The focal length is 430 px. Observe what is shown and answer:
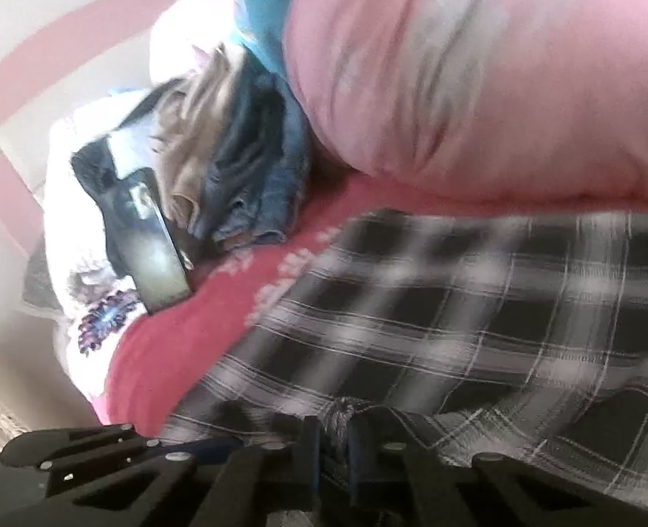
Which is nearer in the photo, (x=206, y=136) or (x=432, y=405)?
(x=432, y=405)

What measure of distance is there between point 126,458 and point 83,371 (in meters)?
0.358

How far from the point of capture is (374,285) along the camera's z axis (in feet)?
0.953

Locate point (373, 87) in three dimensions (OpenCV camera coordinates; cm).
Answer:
(3.8, -14.1, 33.0)

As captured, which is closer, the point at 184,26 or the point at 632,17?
the point at 632,17

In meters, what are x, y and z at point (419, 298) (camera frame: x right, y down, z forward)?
(0.057, 0.020, 0.259)

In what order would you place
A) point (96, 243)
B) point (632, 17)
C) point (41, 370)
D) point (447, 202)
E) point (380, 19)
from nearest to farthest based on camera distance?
point (632, 17), point (380, 19), point (447, 202), point (96, 243), point (41, 370)

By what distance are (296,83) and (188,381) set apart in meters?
0.309

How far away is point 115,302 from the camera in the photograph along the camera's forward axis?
0.565 m

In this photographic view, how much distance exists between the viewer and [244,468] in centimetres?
8.6

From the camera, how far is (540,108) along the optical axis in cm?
23.7

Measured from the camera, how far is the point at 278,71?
0.459m

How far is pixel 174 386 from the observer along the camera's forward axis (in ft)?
1.100

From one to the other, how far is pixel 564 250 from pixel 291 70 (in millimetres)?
322

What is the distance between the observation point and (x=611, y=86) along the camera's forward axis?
19.8cm

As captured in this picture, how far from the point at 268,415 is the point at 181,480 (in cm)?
17.4

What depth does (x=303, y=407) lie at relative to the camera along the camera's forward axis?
23.6 centimetres

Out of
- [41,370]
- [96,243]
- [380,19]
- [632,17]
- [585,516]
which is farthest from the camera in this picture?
[41,370]

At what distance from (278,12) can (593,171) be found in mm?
303

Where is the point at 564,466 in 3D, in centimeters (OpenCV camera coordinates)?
(9.1, 7.3, 13.4)

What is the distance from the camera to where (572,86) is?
0.215 metres

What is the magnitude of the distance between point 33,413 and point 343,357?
0.724m

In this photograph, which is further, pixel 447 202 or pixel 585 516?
pixel 447 202
